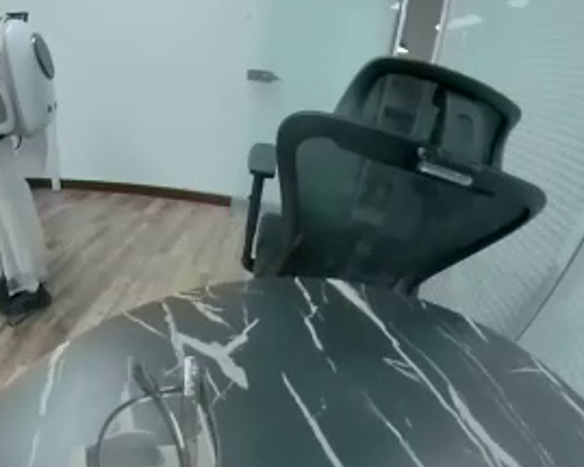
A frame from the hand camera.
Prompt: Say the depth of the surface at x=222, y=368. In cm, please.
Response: The depth is 26.4 cm.

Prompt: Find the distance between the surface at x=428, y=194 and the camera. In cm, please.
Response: 63.6 cm, roughly.

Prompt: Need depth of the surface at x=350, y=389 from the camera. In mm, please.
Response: That's 283 mm.

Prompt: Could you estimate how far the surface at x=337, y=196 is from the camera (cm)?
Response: About 70.1 cm.

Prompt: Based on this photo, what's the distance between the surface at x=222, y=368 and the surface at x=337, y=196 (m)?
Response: Around 0.498 m, point to point.

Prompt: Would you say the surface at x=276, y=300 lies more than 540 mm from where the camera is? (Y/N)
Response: N

